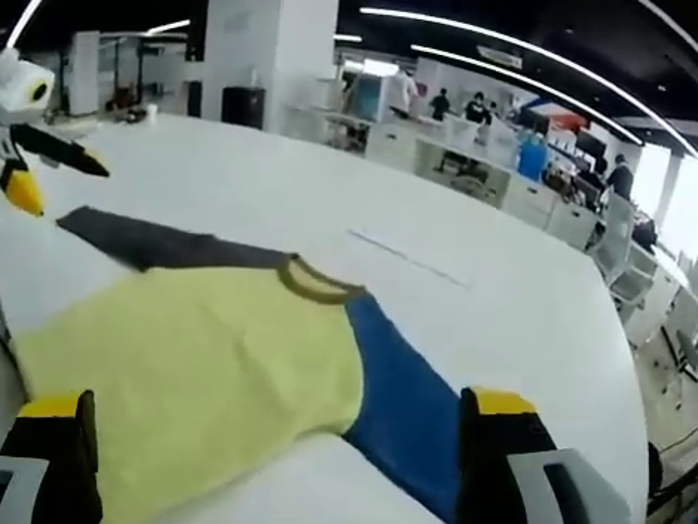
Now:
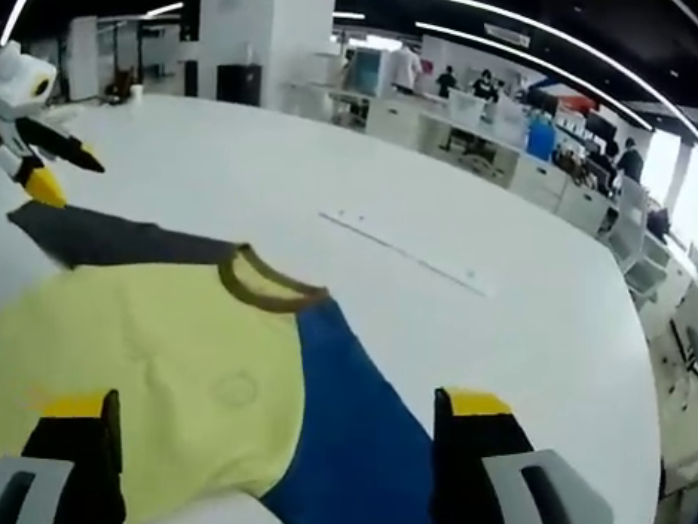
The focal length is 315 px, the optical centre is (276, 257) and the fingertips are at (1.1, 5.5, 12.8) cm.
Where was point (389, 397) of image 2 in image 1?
[422, 365]
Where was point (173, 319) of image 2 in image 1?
[248, 310]
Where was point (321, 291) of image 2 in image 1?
[360, 289]
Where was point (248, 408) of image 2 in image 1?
[321, 373]
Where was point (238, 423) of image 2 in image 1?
[315, 383]
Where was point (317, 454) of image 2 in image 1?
[378, 404]
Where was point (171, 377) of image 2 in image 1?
[256, 353]
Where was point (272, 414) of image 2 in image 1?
[340, 376]
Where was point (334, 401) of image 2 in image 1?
[383, 366]
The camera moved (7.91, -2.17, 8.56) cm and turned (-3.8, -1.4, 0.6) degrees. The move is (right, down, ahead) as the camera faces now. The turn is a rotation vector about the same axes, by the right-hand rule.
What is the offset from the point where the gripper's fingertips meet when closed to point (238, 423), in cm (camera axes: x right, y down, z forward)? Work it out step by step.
Same point in image 1: (315, 383)
Lens distortion: too large to triangulate
Depth ≈ 21.6 cm
Right of the camera ≈ -2.9 cm
Down from the camera ≈ 12.8 cm
Offset = (right, down, depth) - fingertips = (-2.9, 12.8, 21.6) - (1.1, 5.5, 12.8) = (-4.0, 7.3, 8.8) cm
If I closed now, would that point be between the fingertips? no
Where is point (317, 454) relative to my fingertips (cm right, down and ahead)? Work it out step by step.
Same point in image 1: (378, 404)
Lens distortion: too large to triangulate
Depth ≈ 20.0 cm
Right of the camera ≈ 3.0 cm
Down from the camera ≈ 14.8 cm
Offset = (right, down, depth) - fingertips = (3.0, 14.8, 20.0) - (1.1, 5.5, 12.8) = (1.9, 9.3, 7.2) cm
If I closed now, would that point be between the fingertips? no
